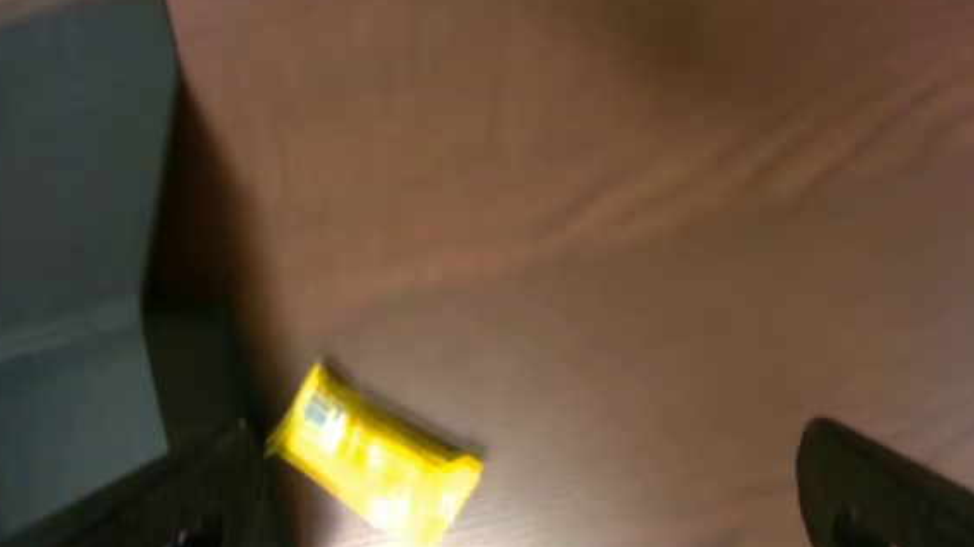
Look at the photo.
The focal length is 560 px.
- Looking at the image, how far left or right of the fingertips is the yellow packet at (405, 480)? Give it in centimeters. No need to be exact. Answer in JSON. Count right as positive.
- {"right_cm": -7}
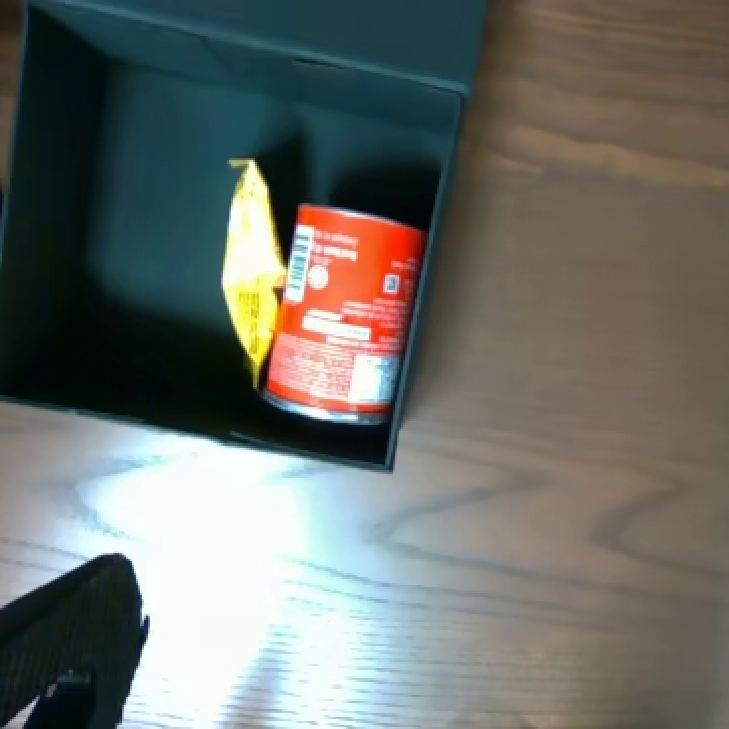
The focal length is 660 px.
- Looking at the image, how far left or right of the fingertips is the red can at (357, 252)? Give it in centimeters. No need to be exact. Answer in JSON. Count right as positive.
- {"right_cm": -4}
